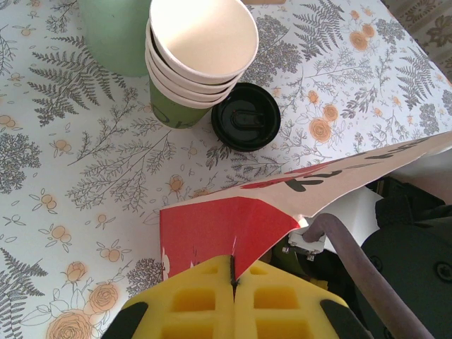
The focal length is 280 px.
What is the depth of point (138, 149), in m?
0.33
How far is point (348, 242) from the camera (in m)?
0.12
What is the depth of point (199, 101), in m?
0.25
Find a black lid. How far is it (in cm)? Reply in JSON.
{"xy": [245, 119], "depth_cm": 37.0}
